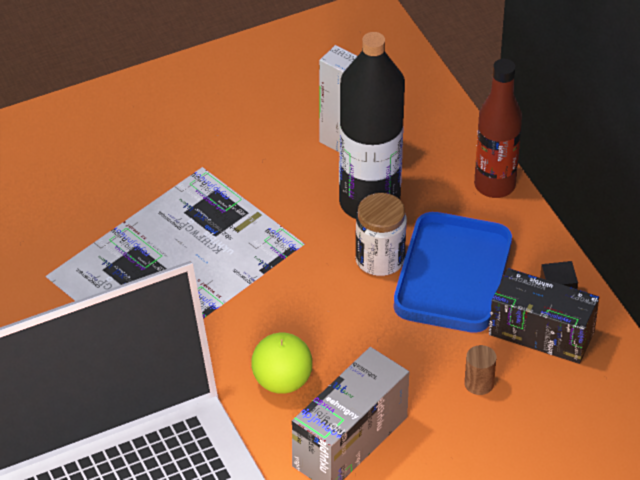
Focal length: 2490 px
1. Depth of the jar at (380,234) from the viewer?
About 338 cm
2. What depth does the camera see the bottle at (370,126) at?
About 338 cm
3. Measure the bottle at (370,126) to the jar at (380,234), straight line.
About 15 cm
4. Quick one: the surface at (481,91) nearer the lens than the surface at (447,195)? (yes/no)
No
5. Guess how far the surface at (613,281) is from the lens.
About 399 cm
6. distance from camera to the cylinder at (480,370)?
About 327 cm
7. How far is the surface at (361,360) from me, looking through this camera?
About 322 cm
